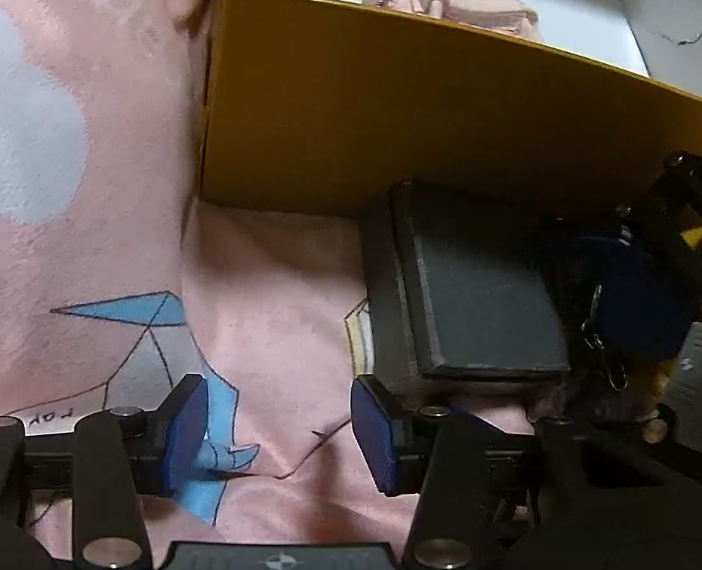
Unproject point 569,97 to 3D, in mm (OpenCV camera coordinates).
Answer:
(67, -55, 153)

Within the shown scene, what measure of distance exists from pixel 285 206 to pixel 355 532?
0.12 metres

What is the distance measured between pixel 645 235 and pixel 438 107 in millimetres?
84

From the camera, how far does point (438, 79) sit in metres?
0.14

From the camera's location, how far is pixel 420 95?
0.15 m

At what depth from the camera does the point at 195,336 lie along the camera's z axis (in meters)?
0.18

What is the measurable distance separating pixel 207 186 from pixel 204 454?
9.5cm

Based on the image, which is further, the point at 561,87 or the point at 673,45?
the point at 673,45

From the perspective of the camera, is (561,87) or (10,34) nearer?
(10,34)

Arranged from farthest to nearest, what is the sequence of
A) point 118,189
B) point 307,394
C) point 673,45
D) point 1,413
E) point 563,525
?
point 673,45, point 307,394, point 118,189, point 1,413, point 563,525

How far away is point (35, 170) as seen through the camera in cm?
11.0

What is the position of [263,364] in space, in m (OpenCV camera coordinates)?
(-0.030, 0.028, 0.191)

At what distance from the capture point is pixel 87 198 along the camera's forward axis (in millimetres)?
124

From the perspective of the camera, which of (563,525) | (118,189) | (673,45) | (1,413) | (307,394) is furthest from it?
(673,45)

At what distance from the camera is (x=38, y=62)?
0.11m

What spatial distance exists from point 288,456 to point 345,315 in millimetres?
55

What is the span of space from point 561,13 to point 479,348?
10.11 inches

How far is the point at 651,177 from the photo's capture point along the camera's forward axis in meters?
0.20

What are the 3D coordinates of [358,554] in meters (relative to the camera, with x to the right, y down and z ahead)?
(0.002, 0.033, 0.063)

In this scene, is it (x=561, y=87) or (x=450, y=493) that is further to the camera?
(x=561, y=87)

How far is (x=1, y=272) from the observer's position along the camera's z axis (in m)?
0.10

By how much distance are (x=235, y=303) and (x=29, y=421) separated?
0.309ft

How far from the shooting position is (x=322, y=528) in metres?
0.17
